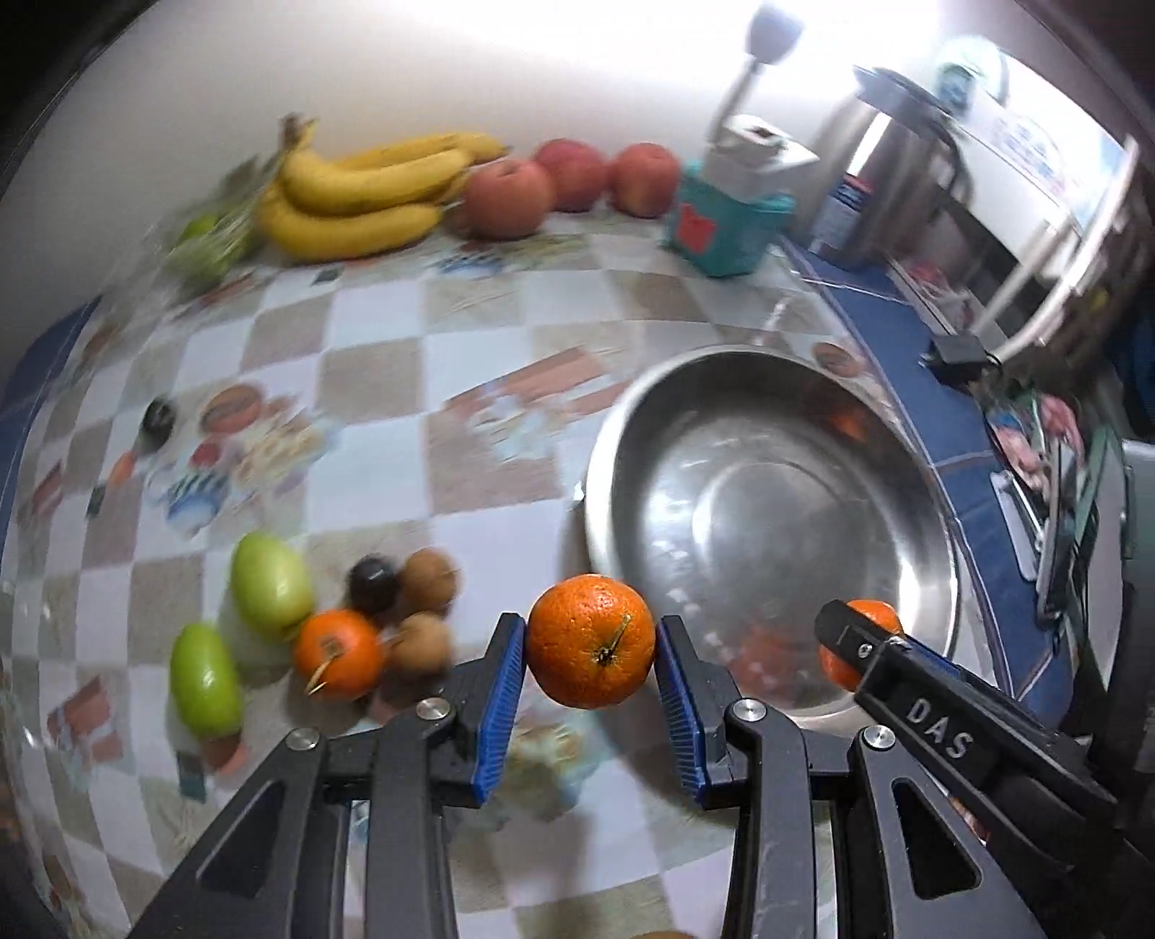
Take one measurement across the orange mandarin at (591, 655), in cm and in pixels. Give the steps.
Physical size ≈ 3.7 cm
Edge pixels: (591, 573), (591, 709)
Size in the image = 709 - 573 = 136 px
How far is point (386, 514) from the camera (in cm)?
20.1
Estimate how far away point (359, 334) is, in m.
0.245
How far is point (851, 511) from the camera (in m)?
0.248
